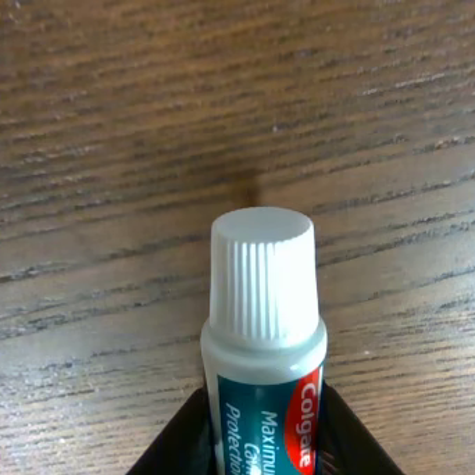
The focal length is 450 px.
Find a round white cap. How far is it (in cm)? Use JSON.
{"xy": [263, 285], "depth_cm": 6.6}
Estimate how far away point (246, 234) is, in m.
0.07
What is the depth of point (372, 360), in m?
0.10
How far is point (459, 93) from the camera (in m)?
0.08
